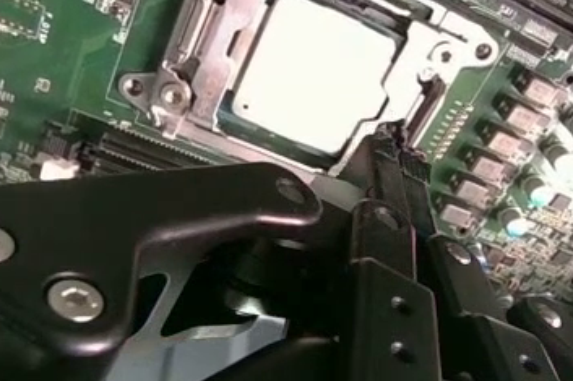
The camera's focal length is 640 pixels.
> I'm curious how wide the cpu at (310,72) is.
Somewhere near 4.2 centimetres.
> What depth does the camera see the cpu at (310,72) at?
Approximately 19.3 centimetres.
